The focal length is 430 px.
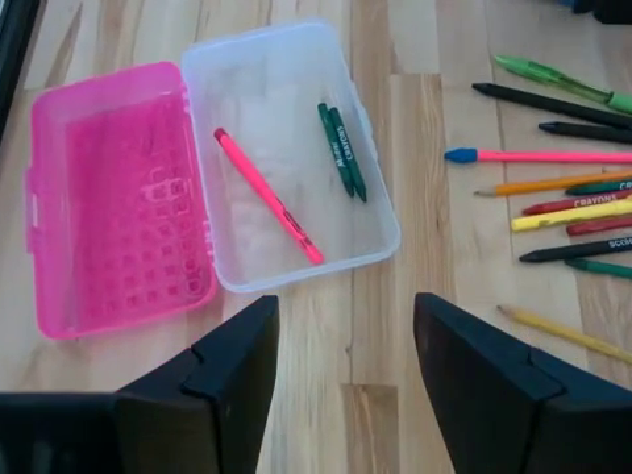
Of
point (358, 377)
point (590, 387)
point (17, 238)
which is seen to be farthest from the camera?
point (17, 238)

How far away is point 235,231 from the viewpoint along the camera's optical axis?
0.339 m

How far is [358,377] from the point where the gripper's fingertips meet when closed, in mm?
212

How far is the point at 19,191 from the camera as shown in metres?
0.372

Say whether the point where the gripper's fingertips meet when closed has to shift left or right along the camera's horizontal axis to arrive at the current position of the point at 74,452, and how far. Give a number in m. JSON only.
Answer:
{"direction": "left", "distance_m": 0.029}

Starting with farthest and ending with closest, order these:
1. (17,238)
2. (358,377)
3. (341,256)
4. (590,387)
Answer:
(17,238) → (341,256) → (358,377) → (590,387)

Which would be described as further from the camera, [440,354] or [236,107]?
[236,107]

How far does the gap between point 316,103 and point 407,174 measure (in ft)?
0.334

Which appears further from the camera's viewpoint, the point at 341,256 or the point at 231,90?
the point at 231,90

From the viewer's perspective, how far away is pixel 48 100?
36.5cm

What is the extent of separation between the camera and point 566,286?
0.313 metres

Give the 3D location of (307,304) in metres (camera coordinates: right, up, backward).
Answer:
(-0.007, -0.051, -0.323)

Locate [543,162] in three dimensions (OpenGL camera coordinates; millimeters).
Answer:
(182, 60, -343)

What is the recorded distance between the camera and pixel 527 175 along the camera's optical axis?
13.43 inches

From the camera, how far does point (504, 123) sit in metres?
0.356

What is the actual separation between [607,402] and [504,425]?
15 mm

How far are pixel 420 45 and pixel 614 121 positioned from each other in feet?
0.562

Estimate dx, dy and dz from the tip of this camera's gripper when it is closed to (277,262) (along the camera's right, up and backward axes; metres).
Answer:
(-0.039, 0.000, -0.221)

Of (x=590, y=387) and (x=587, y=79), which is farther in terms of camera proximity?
(x=587, y=79)

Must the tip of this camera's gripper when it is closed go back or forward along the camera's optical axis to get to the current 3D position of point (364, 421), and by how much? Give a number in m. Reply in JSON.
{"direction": "forward", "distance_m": 0.186}

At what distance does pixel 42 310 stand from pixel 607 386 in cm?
34.3

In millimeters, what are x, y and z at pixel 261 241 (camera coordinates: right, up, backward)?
(-43, -4, -336)

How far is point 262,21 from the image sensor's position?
409 millimetres

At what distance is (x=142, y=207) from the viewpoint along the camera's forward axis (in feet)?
1.165

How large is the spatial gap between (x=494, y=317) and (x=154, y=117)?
32.9cm

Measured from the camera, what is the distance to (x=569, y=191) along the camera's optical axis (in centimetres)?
33.1

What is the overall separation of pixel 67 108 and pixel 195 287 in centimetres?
20.6
